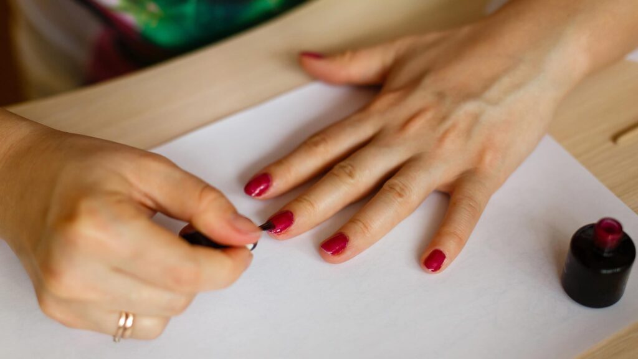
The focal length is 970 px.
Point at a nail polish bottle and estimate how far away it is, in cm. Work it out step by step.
Location: (599, 263)
Edge pixels: (585, 305), (612, 219)
Apparent size = sqrt((612 - 585)**2 + (305 - 219)**2) = 90 px
True size ~ 4.3 cm
Distance = focal length * true size / apparent size = 970 * 4.3 / 90 = 46.3 cm
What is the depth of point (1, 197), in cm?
48.0
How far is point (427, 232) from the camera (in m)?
0.52
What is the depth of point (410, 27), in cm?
65.5
